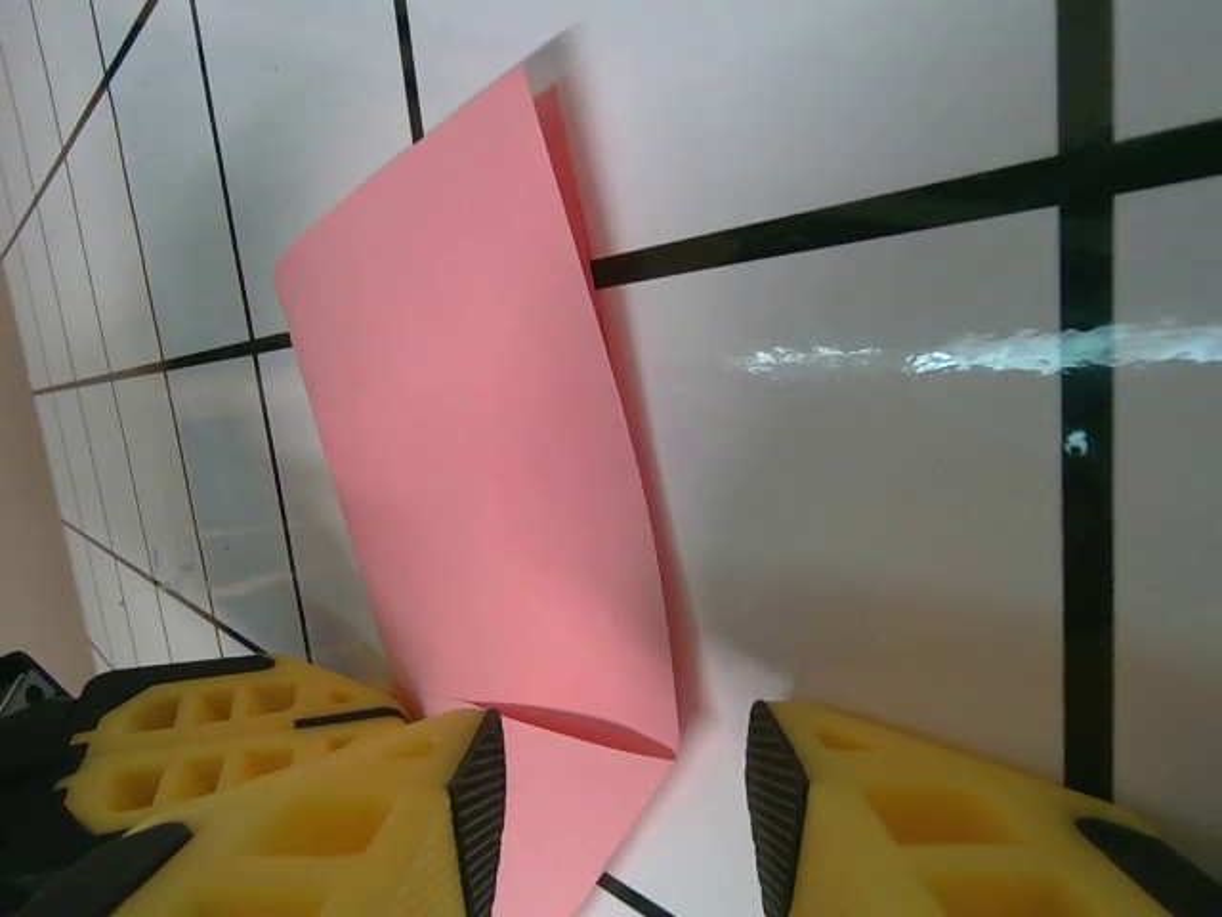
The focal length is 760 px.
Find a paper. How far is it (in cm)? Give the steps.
Location: (440, 300)
Endpoints: (403, 155), (600, 872)
Size in the image = √((600 - 403)² + (872 - 155)²) = 744 px
Actual size ≈ 12.8 cm
Depth = focal length · actual size / size in the image = 760 · 12.8 / 744 = 13.1 cm
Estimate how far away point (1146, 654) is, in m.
0.064
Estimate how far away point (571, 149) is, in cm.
10.2
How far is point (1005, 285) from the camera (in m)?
0.066
